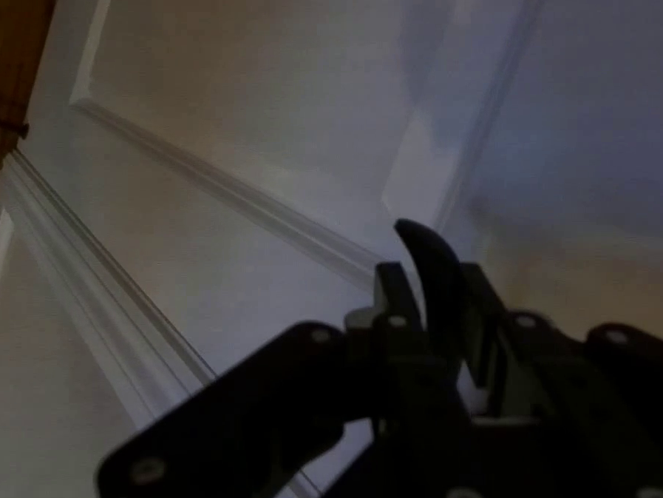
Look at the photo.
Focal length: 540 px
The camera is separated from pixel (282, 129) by 366 mm.
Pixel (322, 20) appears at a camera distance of 353 mm.
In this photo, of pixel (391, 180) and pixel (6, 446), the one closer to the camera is pixel (391, 180).
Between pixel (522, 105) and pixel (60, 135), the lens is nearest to pixel (522, 105).
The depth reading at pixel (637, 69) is 207 mm.
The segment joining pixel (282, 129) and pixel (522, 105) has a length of 174 mm.
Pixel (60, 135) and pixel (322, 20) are 504 mm apart.
